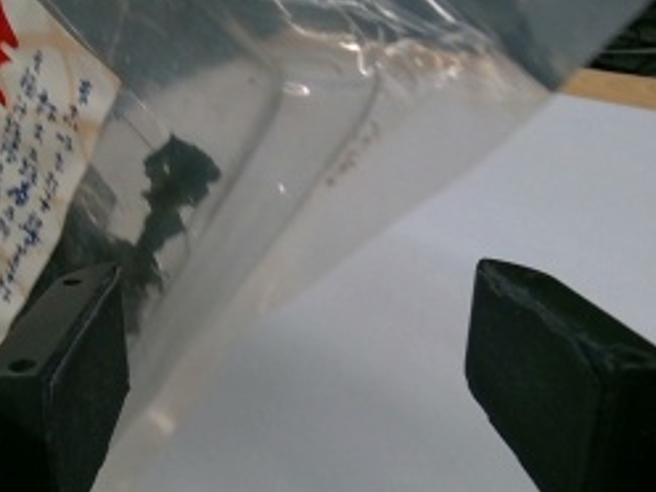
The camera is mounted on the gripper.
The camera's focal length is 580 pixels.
pixel [369, 276] camera depth ... 33.0 cm
depth of pixel [583, 406] ... 7.6 cm
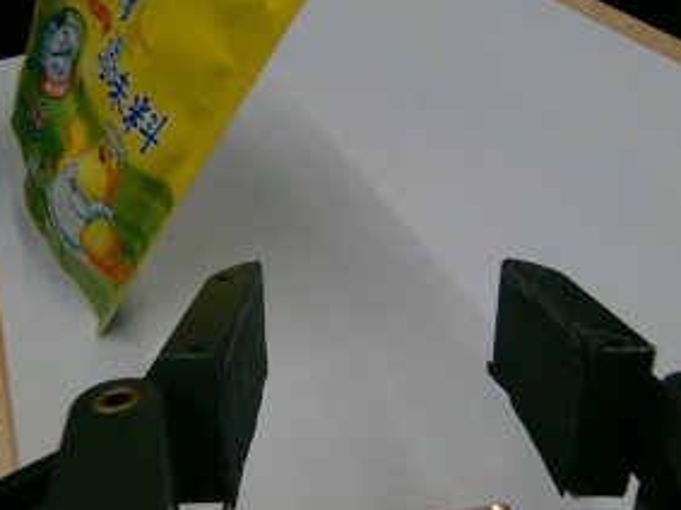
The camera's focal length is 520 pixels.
pixel [395, 63] camera depth ... 42.3 cm
depth of pixel [10, 203] ... 31.6 cm
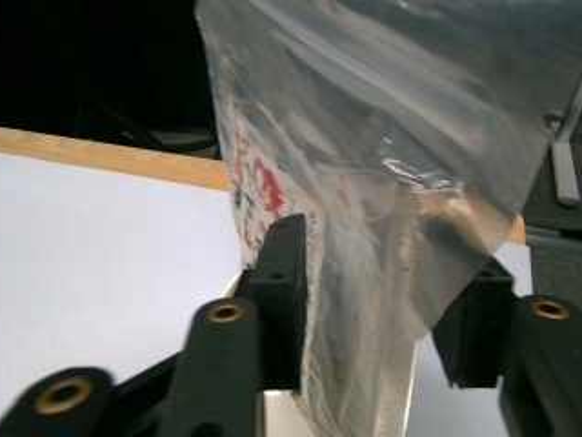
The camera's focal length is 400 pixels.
pixel [10, 206] camera depth ... 49.1 cm
depth of pixel [42, 326] ... 36.2 cm
